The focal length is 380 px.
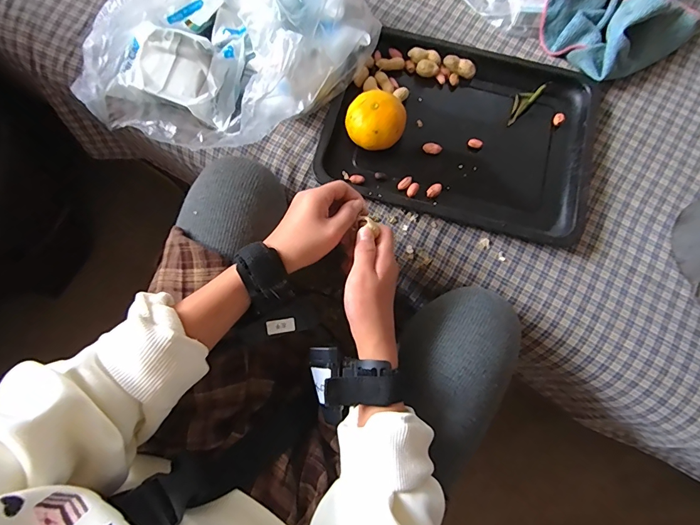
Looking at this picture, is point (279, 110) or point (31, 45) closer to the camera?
point (279, 110)

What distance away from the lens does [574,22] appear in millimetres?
471

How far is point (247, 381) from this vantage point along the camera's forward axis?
355 millimetres

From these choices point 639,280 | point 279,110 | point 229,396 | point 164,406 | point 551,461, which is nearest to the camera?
point 164,406

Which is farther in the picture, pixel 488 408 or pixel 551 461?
pixel 551 461

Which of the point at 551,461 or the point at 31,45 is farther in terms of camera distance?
the point at 551,461

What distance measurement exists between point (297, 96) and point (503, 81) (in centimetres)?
27.1

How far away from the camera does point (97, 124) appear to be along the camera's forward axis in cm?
55.9

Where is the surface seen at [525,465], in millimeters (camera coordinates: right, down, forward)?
(347, 400, 763)

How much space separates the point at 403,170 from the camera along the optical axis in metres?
0.446

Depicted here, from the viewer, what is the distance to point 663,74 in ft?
1.599

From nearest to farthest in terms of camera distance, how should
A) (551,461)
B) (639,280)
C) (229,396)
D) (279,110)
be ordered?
(229,396) < (279,110) < (639,280) < (551,461)

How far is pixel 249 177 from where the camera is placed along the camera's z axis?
36.9 centimetres

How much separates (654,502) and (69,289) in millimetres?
1195

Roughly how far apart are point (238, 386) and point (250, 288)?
0.325ft

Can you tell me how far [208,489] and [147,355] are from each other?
116 millimetres

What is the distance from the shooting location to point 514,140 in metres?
0.458

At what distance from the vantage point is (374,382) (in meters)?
0.302

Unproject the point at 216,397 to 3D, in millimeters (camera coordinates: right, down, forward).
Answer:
(-119, 119, 340)

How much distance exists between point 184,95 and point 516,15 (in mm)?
416

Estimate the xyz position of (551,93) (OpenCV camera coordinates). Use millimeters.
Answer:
(247, -208, 474)

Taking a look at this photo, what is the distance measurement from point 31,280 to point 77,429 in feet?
2.088

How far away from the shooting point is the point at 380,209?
0.433 m
